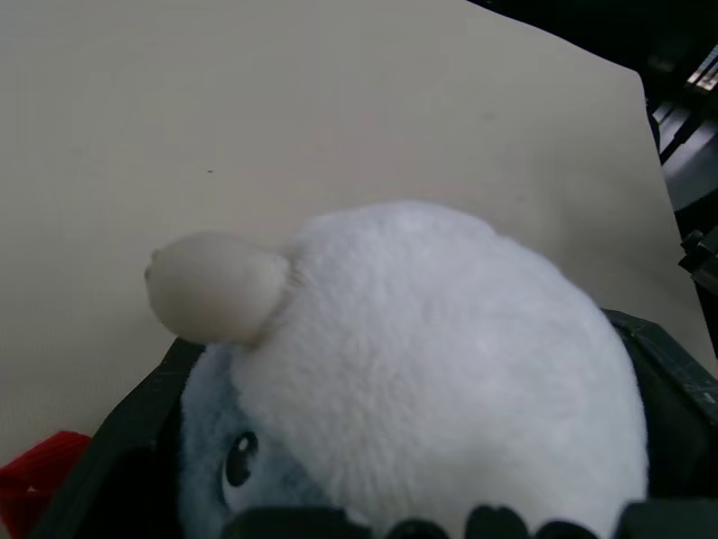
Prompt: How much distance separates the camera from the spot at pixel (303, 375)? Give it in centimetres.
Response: About 5.6 cm from the camera.

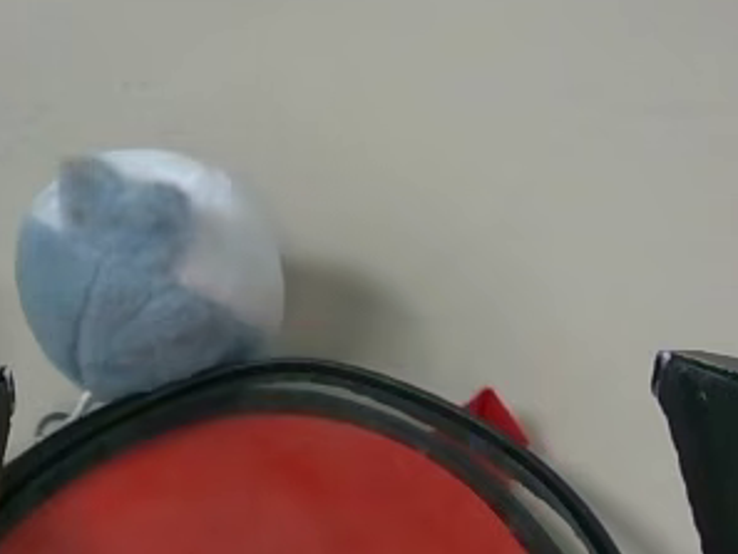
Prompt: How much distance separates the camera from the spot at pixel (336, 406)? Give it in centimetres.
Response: About 27.0 cm from the camera.

